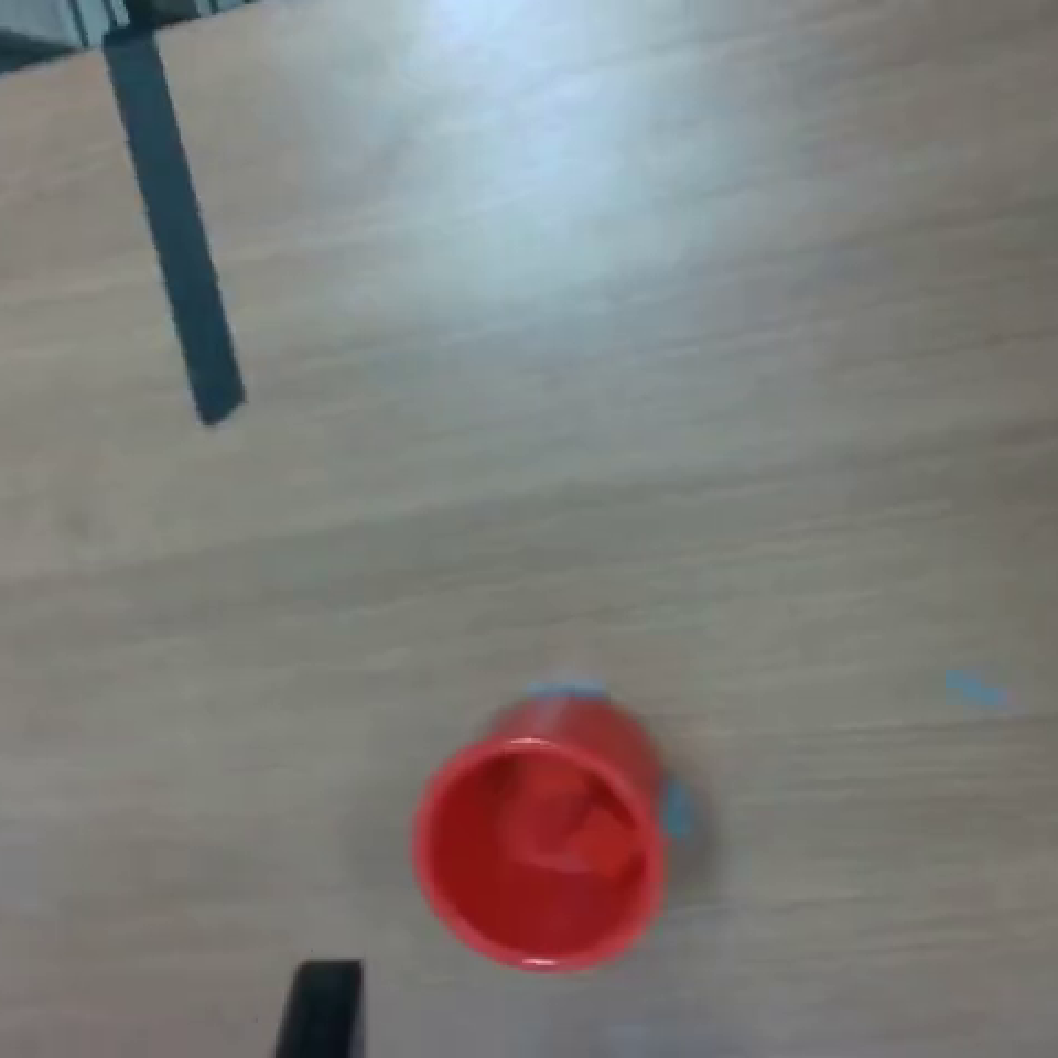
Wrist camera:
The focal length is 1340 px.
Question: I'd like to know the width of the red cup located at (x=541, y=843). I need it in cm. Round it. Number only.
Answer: 9

